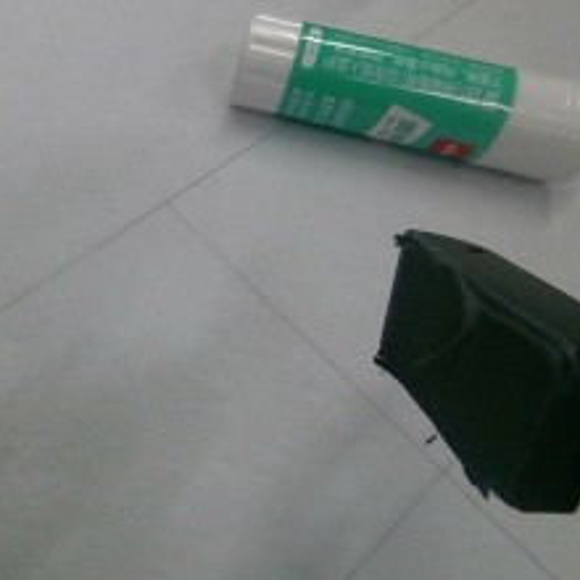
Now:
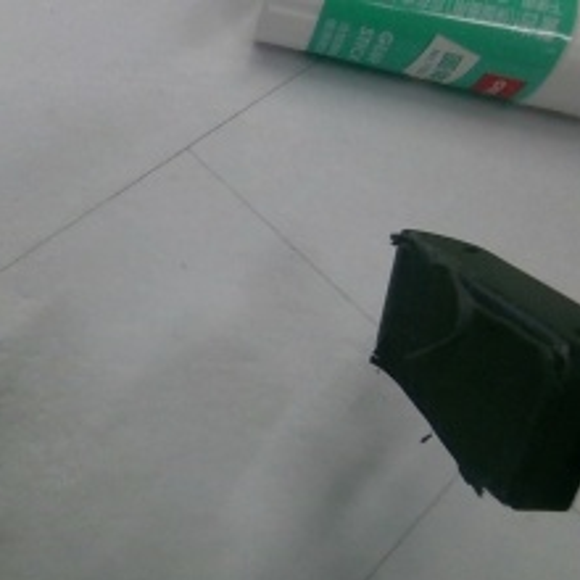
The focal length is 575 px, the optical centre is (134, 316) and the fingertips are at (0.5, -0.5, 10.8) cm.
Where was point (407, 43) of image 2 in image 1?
[366, 110]
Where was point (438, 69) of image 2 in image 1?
[396, 133]
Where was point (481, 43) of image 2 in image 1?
[432, 111]
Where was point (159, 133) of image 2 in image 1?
[141, 189]
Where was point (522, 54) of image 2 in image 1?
[470, 121]
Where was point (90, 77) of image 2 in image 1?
[79, 137]
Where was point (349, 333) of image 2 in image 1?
[310, 376]
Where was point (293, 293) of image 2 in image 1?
[261, 339]
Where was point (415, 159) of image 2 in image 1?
[376, 214]
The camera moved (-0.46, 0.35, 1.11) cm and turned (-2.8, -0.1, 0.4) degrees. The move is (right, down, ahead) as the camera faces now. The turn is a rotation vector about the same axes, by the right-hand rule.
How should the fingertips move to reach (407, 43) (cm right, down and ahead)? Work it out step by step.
Match in image 1: (366, 110)
Lens distortion: small
With the camera's turn undone = (366, 110) rotated by (2.8, 0.1, -0.4) degrees = (370, 76)
Disparity in x = 370 − 407 = -37 px
Pixels from centre = 370 − 134 = 236 px
Depth = (focal length × move right − pixels from centre × move ahead) ÷ disparity = (575 × (-0.46) − 236 × 1.11) ÷ (-37) = (-264.5 − 261.96) ÷ (-37) = -526.46 ÷ (-37) = 14.2 cm
Right of the camera = (x − centre x) × depth ÷ focal length = (407 − 134) × 14.2 ÷ 575 = 6.7 cm
Down from the camera = (y − centre y) × depth ÷ focal length = (43 − 316) × 14.2 ÷ 575 = -6.7 cm
From the fingertips = (right, down, depth) − fingertips = (6.7, -6.7, 14.2) − (0.5, -0.5, 10.8) = (6.2, -6.2, 3.4) cm
If I closed now, would that point be between the fingertips? no
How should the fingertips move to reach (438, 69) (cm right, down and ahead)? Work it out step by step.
Match in image 1: (396, 133)
Lens distortion: small
With the camera's turn undone = (396, 133) rotated by (2.8, 0.1, -0.4) degrees = (400, 100)
Disparity in x = 400 − 438 = -38 px
Pixels from centre = 400 − 134 = 266 px
Depth = (focal length × move right − pixels from centre × move ahead) ÷ disparity = (575 × (-0.46) − 266 × 1.11) ÷ (-38) = (-264.5 − 295.26) ÷ (-38) = -559.76 ÷ (-38) = 14.7 cm
Right of the camera ≈ 7.9 cm
Down from the camera ≈ -6.4 cm
From the fingertips = (right, down, depth) − fingertips = (7.9, -6.4, 14.7) − (0.5, -0.5, 10.8) = (7.4, -5.9, 3.9) cm
If I closed now, would that point be between the fingertips? no
